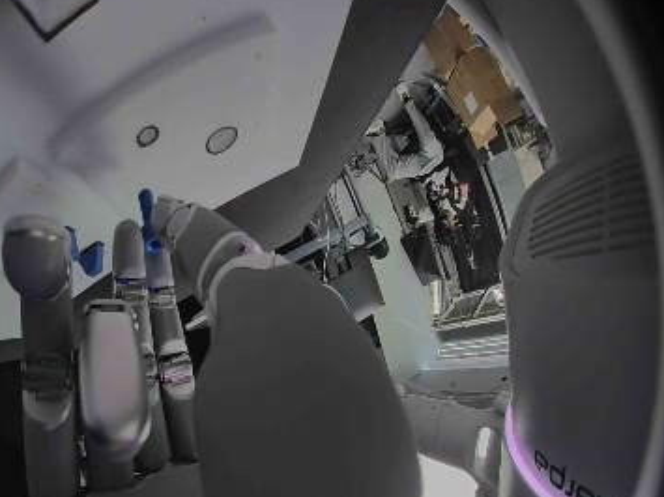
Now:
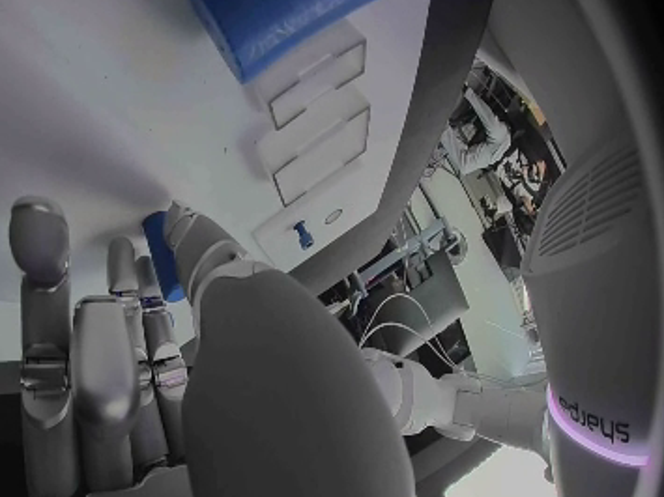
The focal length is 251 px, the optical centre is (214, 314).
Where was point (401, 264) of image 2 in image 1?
[320, 254]
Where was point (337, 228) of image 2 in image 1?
[236, 177]
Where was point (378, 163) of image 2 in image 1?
[306, 65]
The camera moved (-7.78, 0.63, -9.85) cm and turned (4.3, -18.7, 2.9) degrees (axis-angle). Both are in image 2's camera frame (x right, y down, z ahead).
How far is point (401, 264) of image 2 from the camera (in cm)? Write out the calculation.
Same point in image 1: (320, 254)
Lens distortion: too large to triangulate
Estimated depth ≈ 120.4 cm
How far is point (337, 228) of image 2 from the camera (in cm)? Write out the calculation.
Same point in image 1: (236, 177)
Lens distortion: too large to triangulate
Estimated depth ≈ 29.1 cm
